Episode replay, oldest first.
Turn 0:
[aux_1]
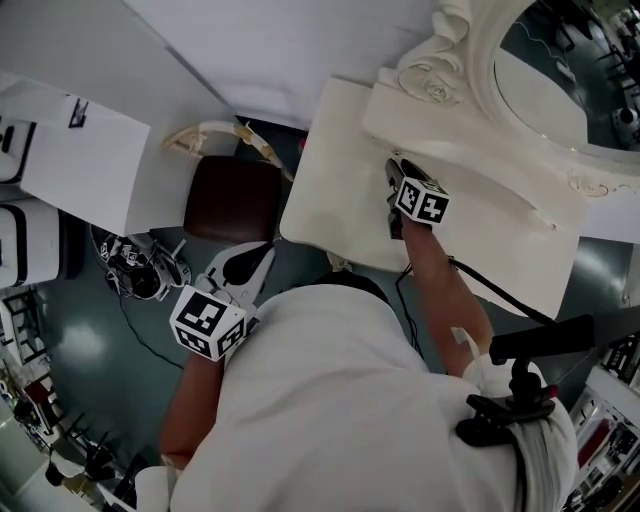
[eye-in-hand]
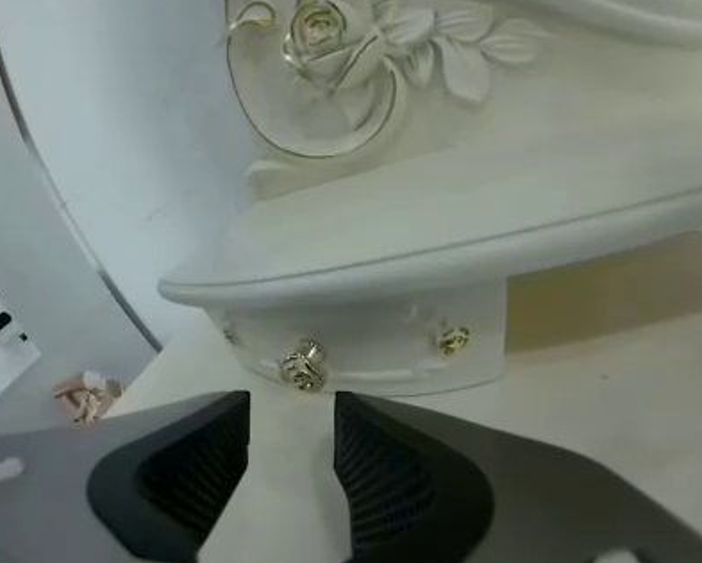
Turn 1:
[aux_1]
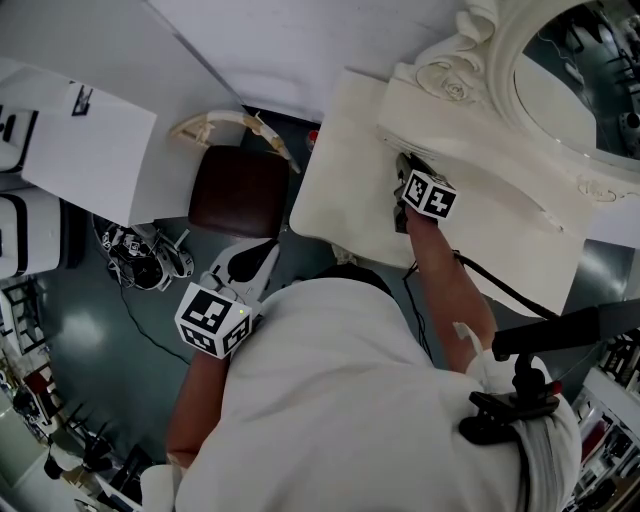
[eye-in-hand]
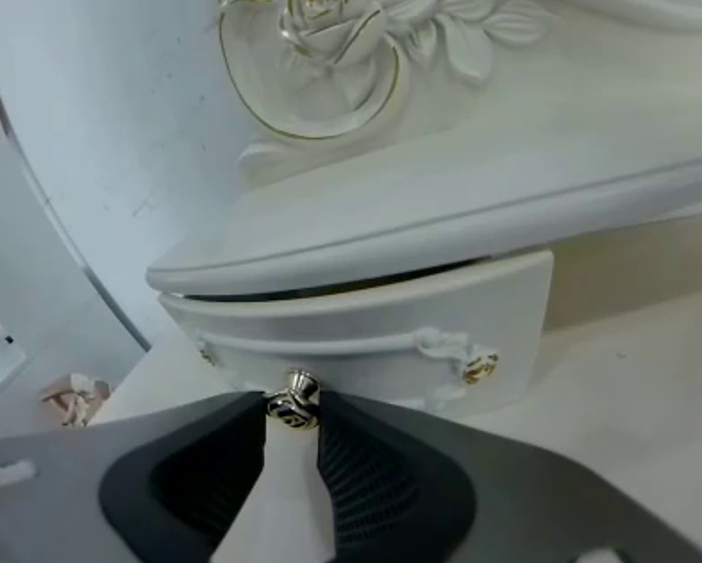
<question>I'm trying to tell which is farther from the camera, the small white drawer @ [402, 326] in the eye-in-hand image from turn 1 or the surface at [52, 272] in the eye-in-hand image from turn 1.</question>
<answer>The surface at [52, 272] in the eye-in-hand image from turn 1.</answer>
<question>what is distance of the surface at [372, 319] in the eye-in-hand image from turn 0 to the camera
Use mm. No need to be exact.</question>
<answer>112 millimetres.</answer>
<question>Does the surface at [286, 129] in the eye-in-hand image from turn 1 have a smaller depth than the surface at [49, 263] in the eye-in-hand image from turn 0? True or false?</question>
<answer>True.</answer>
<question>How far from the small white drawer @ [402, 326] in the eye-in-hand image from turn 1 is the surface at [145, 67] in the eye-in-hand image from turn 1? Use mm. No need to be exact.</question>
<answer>380 millimetres.</answer>
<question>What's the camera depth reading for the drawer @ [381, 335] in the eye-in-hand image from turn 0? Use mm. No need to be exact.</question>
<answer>116 millimetres.</answer>
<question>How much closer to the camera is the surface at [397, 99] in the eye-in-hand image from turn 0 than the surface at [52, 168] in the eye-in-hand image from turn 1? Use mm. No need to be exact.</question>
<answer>169 millimetres.</answer>
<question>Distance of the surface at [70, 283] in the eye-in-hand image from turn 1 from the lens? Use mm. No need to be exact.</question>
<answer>451 millimetres.</answer>
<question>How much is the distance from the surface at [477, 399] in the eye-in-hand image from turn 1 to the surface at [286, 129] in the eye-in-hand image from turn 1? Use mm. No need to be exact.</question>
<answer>206 millimetres.</answer>
